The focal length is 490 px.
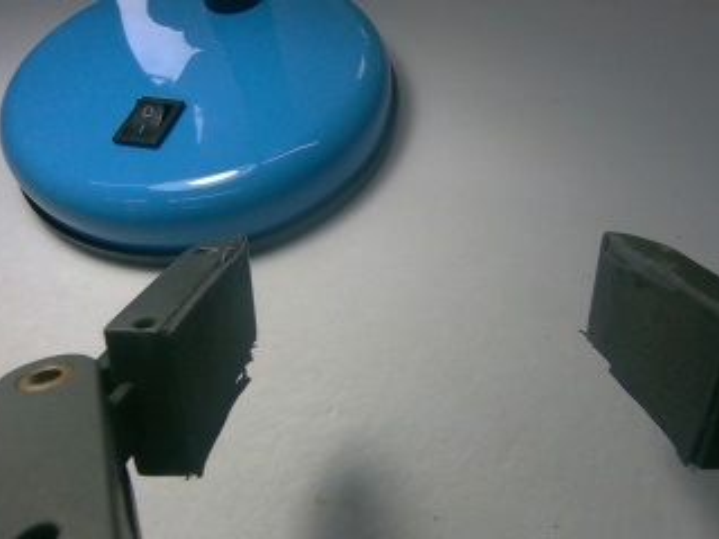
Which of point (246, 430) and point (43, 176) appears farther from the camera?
point (43, 176)

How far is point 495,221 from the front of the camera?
0.518 feet

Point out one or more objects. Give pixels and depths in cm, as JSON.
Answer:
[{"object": "lamp", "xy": [205, 124], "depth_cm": 15.7}]

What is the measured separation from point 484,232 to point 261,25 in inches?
4.48

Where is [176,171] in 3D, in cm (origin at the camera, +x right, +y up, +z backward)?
(-5.4, 2.9, -14.8)

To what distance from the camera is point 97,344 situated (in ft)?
0.477

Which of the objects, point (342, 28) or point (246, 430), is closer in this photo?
point (246, 430)

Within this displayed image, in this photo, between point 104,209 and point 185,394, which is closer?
point 185,394

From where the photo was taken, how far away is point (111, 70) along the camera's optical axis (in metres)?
0.174

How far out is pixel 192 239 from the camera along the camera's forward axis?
15.0 centimetres

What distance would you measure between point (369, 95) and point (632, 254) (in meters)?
0.107

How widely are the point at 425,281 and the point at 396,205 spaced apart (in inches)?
1.24

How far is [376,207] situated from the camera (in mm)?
165

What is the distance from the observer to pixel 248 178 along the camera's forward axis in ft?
0.483

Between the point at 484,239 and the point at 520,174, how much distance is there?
32 mm

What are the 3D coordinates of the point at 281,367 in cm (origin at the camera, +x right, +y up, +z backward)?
(-2.1, -2.7, -13.7)

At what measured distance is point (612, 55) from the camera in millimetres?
202

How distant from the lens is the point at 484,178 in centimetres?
16.8
